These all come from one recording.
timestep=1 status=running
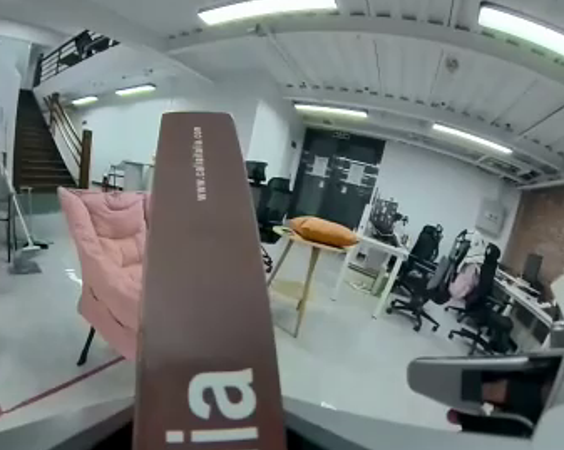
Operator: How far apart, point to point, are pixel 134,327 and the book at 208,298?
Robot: 0.82 m
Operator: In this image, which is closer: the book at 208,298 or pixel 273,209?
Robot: the book at 208,298
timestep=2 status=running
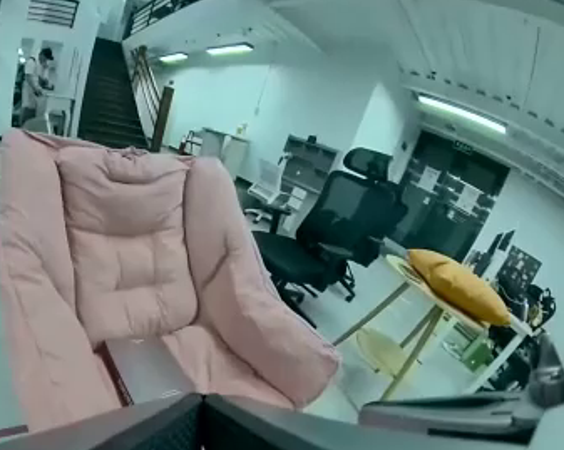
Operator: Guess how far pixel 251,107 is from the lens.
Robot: 4.34 m
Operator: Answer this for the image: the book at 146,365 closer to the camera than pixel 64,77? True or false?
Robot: true
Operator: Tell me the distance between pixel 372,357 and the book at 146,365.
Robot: 1.19 m
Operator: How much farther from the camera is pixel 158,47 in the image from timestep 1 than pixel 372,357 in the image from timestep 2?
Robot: 1.78 m
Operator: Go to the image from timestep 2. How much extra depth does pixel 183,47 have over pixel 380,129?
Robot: 0.82 m
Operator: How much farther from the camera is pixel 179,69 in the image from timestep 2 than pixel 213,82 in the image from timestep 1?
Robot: 0.90 m
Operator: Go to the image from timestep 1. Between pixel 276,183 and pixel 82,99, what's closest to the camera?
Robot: pixel 276,183
